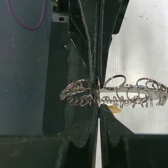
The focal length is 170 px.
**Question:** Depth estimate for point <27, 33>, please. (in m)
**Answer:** Roughly 0.566 metres.

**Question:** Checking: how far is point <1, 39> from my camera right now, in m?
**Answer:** Roughly 0.608 metres.

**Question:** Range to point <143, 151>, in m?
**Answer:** Roughly 0.031 metres.

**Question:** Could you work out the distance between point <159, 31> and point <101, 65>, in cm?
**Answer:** Roughly 31.8 centimetres.

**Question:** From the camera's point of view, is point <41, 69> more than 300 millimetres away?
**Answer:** Yes.

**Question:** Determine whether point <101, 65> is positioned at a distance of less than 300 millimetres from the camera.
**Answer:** Yes.

